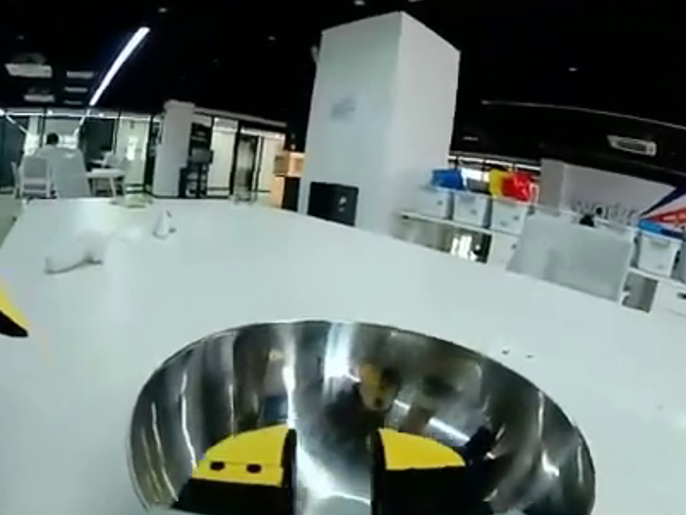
1. Estimate depth: pixel <367, 155>.
~2872 millimetres
2. What depth would a depth sensor at the camera report for pixel <40, 184>?
~3375 millimetres
3. How much distance separates the camera from pixel <604, 390>?
~336 millimetres
4. Pixel <479, 296> is further than pixel <311, 407> by how much?
~499 millimetres
5. So how far away from us is pixel <455, 405> in this picture?
~178 millimetres
